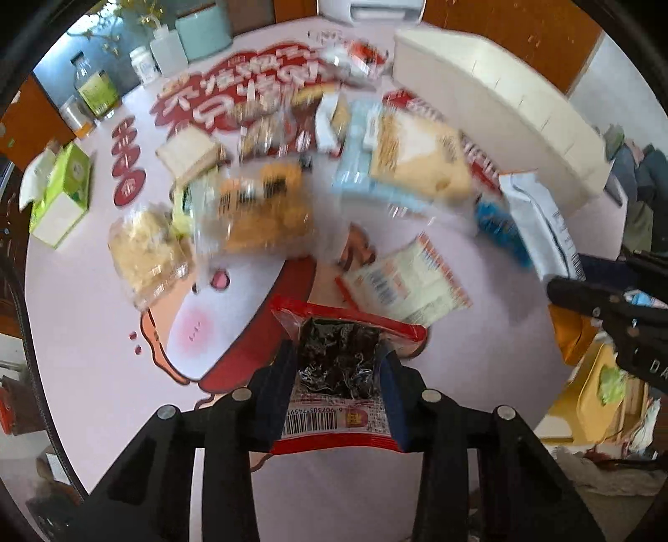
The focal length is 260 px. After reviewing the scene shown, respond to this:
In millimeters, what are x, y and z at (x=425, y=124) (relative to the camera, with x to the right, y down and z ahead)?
(98, -167, 221)

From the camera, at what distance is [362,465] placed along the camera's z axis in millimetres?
158

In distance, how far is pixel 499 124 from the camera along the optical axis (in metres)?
0.268

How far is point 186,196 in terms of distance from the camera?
204 millimetres

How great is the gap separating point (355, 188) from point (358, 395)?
0.485ft

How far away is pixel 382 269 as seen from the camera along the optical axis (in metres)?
0.189

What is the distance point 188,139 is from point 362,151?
19.2cm

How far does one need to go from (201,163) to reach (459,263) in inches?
9.92

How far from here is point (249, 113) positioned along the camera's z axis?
22.6cm

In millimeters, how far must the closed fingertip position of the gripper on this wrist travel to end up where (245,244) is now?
93

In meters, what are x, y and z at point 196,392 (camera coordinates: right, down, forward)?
(-0.108, 0.088, 0.172)

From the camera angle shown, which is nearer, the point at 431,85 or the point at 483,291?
the point at 483,291

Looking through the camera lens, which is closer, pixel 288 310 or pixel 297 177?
pixel 288 310

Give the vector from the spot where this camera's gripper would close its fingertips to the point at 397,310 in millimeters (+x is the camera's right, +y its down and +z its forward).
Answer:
(47, -15, 48)

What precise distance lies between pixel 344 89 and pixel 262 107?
12.8 centimetres

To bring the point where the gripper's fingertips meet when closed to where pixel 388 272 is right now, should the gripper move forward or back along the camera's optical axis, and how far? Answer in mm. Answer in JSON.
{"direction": "forward", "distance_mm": 56}

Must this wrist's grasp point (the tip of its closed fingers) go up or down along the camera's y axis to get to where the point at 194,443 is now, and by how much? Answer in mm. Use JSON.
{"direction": "down", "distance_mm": 18}

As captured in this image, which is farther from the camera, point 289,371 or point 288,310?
point 288,310

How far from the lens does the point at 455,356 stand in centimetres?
18.2

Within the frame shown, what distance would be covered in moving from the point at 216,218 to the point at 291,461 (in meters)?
0.192

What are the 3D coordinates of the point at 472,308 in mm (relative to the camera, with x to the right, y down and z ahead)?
(119, 22, 193)

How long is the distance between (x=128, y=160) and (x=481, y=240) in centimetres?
45.1

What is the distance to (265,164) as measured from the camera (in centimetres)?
18.5

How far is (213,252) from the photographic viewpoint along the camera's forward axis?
0.551 ft

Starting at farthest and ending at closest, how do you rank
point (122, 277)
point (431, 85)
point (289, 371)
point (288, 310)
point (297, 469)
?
1. point (431, 85)
2. point (122, 277)
3. point (297, 469)
4. point (288, 310)
5. point (289, 371)

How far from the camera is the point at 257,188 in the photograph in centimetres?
17.4

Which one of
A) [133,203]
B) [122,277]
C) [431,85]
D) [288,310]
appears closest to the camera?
[288,310]
